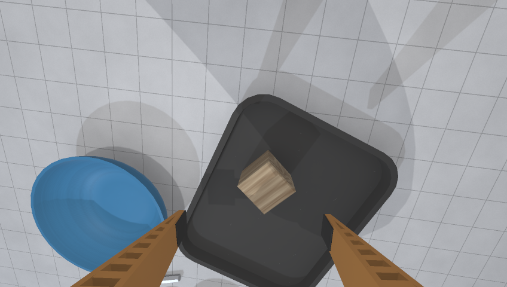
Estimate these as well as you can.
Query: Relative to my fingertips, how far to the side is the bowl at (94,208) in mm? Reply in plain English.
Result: Laterally, the bowl at (94,208) lies away from the gripper tips by 192 mm to the left.
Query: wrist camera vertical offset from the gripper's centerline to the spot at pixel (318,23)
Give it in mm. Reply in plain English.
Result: On the wrist cam picture, the spot at pixel (318,23) is away from where the fingers aim, vertically, by 150 mm up.
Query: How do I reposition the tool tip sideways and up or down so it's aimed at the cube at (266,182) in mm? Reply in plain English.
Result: Depth aside, aligning with the cube at (266,182) needs a move of 10 mm to the right and 17 mm up.
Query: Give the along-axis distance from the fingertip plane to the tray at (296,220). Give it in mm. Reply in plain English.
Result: Measured along the approach axis, the fingertips are short of the tray at (296,220) by 66 mm.
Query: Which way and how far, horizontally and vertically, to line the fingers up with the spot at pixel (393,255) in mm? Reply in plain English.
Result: Before approaching the spot at pixel (393,255), the arm must first move 162 mm to the right and 91 mm down.
